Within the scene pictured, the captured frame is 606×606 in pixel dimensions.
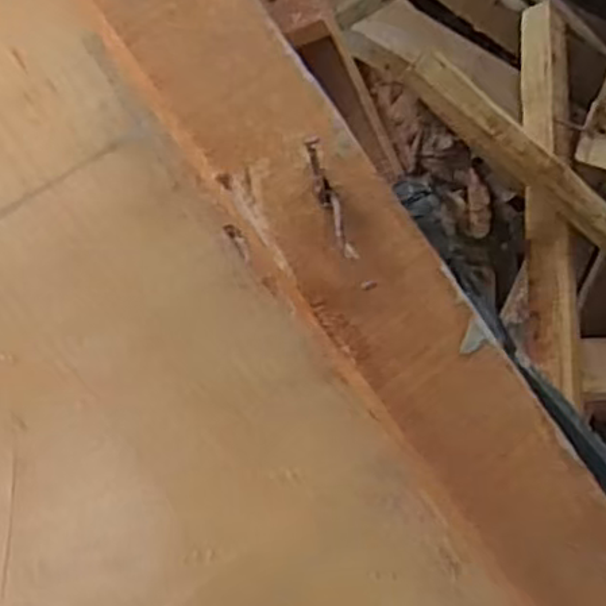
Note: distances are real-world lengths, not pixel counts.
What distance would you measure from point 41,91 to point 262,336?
0.155 metres

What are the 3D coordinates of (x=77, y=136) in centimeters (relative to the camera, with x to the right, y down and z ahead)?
(-10.5, -7.8, 41.9)

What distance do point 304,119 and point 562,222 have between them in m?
0.455

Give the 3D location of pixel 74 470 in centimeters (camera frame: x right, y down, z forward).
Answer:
(-11.1, 8.3, 42.7)

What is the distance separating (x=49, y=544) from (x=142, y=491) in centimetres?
5.0

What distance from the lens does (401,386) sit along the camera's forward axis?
0.341 meters

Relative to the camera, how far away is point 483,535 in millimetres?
342

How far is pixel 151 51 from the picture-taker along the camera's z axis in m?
0.347

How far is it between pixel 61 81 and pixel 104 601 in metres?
0.257

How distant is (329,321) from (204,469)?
0.137 m

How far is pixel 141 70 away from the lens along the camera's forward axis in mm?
346

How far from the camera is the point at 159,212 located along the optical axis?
16.78 inches

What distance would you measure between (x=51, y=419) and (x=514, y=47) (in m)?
0.608

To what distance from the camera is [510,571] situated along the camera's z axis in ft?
1.119

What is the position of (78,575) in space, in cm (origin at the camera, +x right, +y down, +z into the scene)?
(-11.1, 13.7, 43.2)

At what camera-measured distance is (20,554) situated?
1.390ft

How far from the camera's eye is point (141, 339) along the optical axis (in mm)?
429

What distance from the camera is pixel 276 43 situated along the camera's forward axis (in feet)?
1.161
